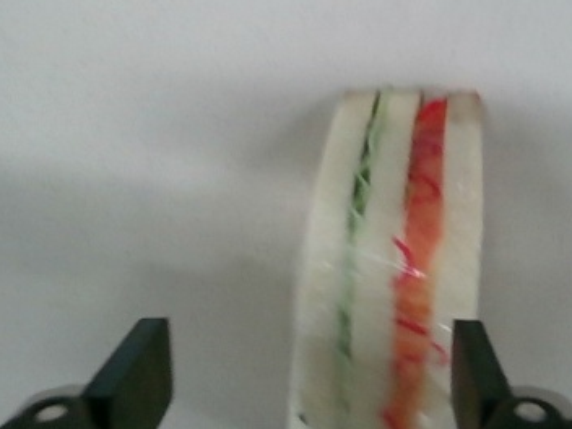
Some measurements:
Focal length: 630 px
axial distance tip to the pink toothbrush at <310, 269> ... no pink toothbrush in view
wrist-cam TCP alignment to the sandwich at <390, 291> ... 2.0 centimetres to the right; 1.0 centimetres up
